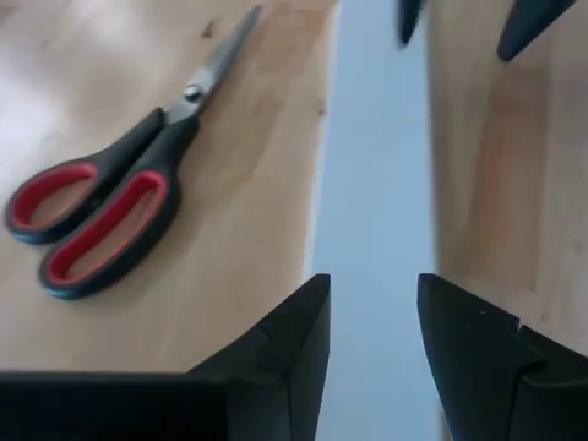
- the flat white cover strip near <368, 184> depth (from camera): 7.1 in
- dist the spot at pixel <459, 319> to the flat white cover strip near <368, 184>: 4.4 in
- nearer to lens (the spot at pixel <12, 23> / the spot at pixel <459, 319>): the spot at pixel <459, 319>
